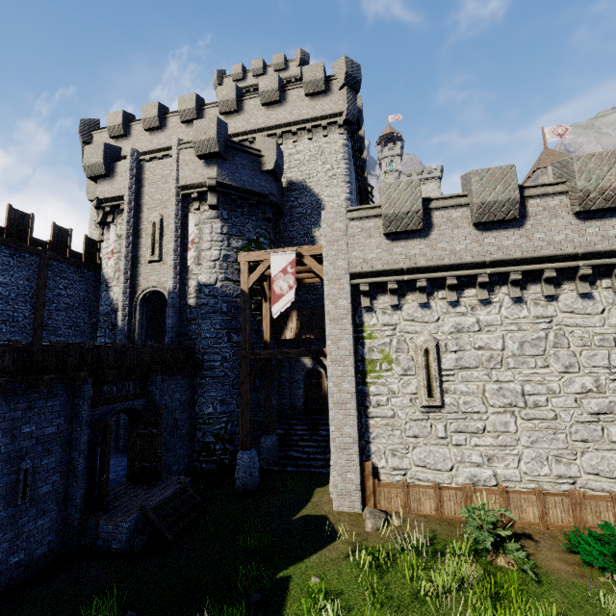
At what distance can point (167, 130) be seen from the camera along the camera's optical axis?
22141 millimetres

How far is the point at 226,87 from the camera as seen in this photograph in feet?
68.4

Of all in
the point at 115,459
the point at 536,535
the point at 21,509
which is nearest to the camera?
the point at 21,509

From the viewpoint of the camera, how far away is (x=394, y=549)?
8.35 m

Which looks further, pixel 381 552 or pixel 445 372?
pixel 445 372

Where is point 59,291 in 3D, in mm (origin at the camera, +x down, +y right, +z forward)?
(-869, -12837, 15891)

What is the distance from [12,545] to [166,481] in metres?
4.34

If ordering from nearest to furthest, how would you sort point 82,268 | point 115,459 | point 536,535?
point 536,535 → point 115,459 → point 82,268

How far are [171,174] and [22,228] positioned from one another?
7691 mm

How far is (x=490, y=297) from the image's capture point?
1074cm

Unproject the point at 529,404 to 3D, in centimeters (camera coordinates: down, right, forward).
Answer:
(316, 724, 1005)

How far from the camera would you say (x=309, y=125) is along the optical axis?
64.7 ft

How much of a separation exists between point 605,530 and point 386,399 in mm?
6420

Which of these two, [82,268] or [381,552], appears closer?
[381,552]

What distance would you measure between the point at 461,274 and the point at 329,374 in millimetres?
5784

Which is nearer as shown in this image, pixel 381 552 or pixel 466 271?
pixel 381 552

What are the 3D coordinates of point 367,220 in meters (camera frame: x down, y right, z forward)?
(-3.28, 2.23, 11.59)

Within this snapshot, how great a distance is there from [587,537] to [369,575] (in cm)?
606

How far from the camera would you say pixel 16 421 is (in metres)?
7.66

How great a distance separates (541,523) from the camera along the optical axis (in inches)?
369

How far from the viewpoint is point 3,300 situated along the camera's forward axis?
13484mm

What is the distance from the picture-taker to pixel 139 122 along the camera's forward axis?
2275 cm

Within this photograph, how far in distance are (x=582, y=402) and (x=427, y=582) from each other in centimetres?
729
